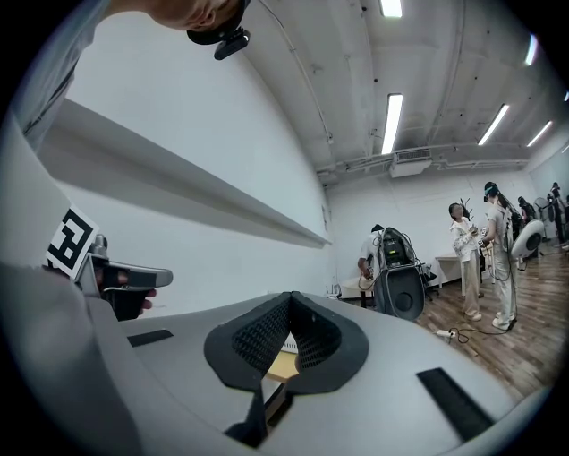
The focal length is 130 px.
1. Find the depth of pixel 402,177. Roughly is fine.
Pixel 402,177 has a depth from the camera of 9 ft.
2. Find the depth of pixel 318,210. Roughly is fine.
Pixel 318,210 has a depth from the camera of 8 ft.
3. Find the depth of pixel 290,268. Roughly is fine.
Pixel 290,268 has a depth from the camera of 4 ft.
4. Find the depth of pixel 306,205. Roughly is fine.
Pixel 306,205 has a depth from the camera of 5 ft.
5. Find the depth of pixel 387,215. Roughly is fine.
Pixel 387,215 has a depth from the camera of 9 ft.
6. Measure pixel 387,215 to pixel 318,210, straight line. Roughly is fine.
The straight-line distance between pixel 387,215 and pixel 318,210 is 6 ft.
